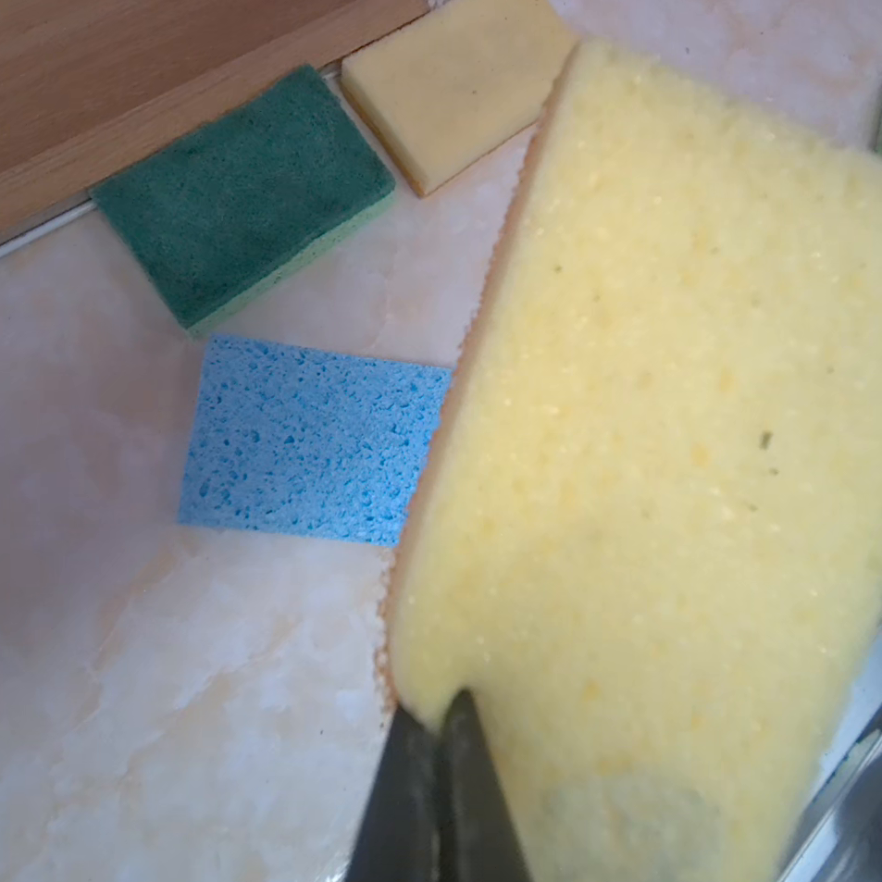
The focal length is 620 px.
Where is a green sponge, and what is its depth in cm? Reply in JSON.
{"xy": [242, 200], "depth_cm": 27.3}
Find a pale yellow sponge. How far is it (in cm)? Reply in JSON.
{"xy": [753, 296], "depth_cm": 8.3}
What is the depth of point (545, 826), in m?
0.085
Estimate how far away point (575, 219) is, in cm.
8.0
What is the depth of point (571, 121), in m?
0.080
